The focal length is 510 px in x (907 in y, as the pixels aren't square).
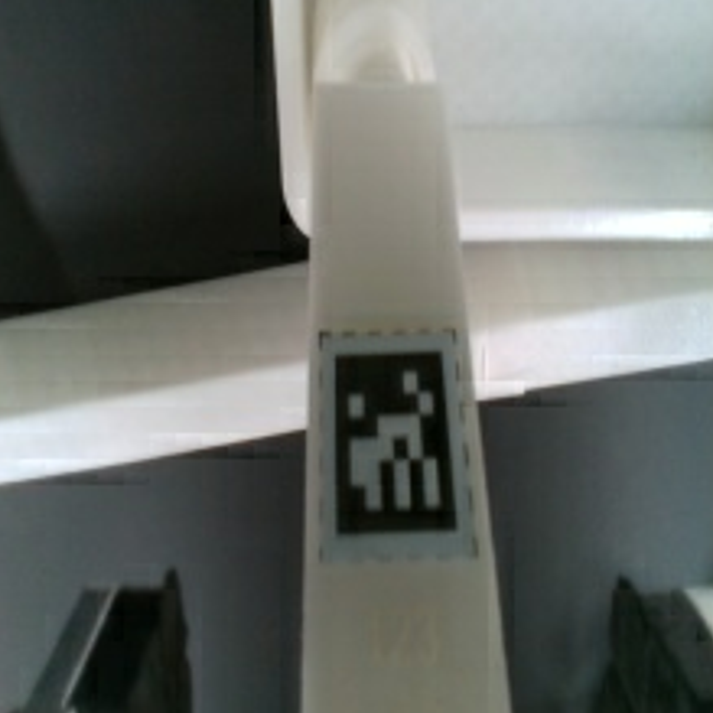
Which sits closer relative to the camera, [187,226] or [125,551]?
[187,226]

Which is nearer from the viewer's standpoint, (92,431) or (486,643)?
(486,643)

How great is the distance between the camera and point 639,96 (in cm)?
16.8

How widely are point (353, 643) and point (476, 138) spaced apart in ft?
0.39

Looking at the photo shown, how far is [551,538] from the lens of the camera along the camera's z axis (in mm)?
282

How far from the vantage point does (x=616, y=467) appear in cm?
25.6

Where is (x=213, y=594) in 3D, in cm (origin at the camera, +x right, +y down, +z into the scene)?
(-8.0, 7.5, 29.1)

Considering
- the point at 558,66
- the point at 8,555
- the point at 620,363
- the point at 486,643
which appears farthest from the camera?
the point at 8,555

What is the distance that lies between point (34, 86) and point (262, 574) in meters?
0.17

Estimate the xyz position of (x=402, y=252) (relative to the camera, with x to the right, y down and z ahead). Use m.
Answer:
(0.009, -0.012, 0.102)

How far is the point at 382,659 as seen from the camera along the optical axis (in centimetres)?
7.9

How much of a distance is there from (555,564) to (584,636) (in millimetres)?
61

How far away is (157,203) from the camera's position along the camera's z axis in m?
0.18

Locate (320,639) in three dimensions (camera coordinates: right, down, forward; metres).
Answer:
(-0.006, 0.025, 0.080)

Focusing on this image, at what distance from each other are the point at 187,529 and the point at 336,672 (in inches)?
8.02

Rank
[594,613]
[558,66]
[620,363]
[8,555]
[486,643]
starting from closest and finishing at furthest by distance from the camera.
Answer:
[486,643] < [558,66] < [620,363] < [8,555] < [594,613]

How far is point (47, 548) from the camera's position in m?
0.27

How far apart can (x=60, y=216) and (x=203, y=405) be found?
62 mm

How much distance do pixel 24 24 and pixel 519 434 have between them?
21.1 cm

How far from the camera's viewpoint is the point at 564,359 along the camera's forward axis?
0.595 ft

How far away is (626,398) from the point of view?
0.769 feet

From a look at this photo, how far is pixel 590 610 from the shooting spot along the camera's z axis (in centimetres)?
31.7

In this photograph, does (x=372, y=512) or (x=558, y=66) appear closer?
(x=372, y=512)
